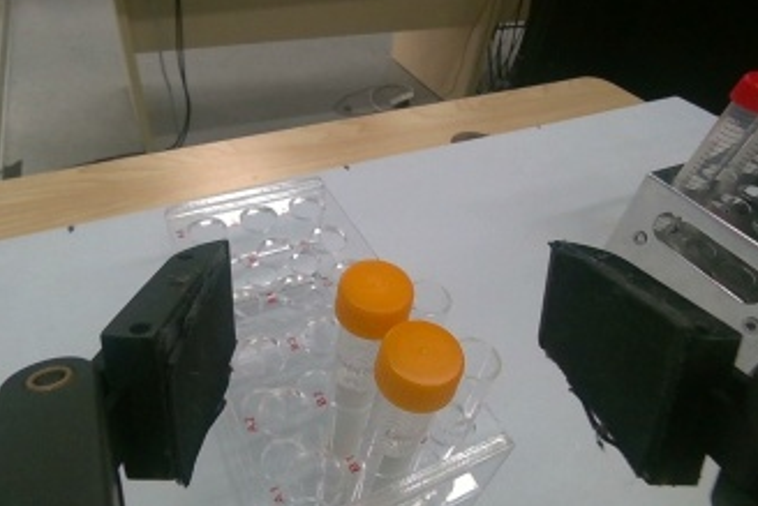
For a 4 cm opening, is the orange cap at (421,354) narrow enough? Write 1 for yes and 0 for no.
1
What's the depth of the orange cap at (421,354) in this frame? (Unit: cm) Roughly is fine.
12 cm
